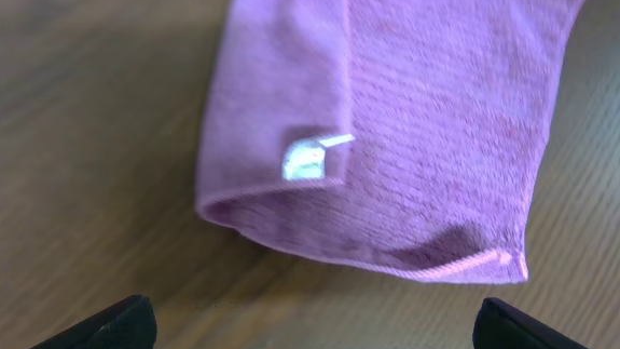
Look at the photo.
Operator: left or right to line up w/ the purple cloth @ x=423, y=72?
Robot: The answer is right.
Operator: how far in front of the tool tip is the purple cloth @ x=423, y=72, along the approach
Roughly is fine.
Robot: Around 16 centimeters to go.
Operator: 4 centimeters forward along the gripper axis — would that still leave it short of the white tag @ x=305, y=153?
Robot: yes
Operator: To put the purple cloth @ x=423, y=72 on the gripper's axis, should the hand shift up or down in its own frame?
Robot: The gripper should go up.
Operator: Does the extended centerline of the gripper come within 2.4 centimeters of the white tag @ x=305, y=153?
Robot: yes
